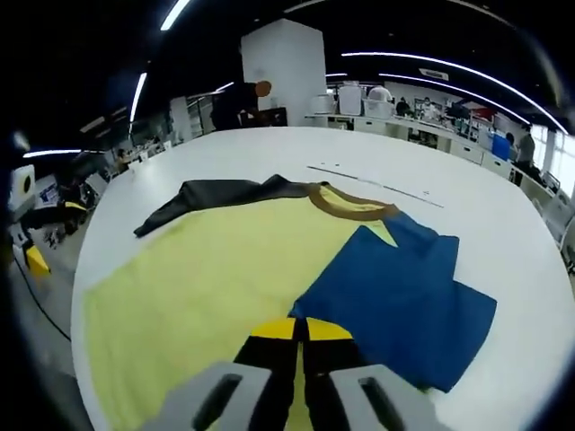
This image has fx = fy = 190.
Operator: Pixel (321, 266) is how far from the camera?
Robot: 17.8 cm
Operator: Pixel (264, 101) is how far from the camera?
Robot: 229.2 cm
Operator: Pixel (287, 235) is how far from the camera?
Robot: 21.8 cm
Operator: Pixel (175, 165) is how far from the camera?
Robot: 63.7 cm
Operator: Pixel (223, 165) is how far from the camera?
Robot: 49.8 cm
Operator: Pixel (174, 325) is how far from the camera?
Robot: 12.8 cm
